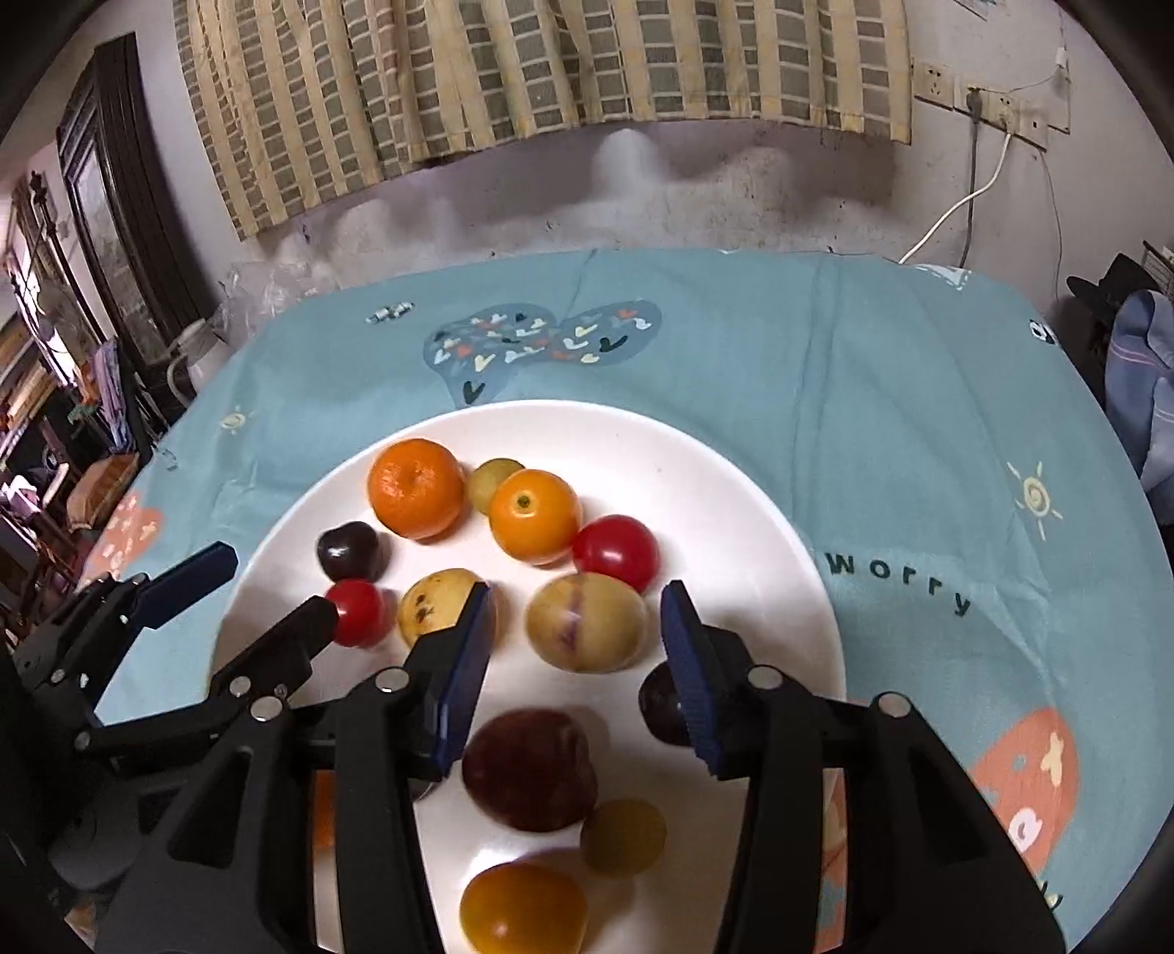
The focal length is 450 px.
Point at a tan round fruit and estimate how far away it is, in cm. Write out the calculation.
Location: (478, 494)
Edge pixels: (471, 503), (507, 458)
Size in the image = √((507 − 471)² + (503 − 458)²) = 58 px
Actual size ≈ 2.6 cm
Depth = focal length × actual size / size in the image = 450 × 2.6 / 58 = 20.2 cm
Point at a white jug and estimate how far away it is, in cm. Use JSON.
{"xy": [202, 365], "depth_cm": 66.0}
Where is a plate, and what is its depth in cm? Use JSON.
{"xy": [748, 571], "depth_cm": 15.3}
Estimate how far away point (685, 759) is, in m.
0.127
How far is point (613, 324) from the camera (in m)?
0.292
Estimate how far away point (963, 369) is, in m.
0.208
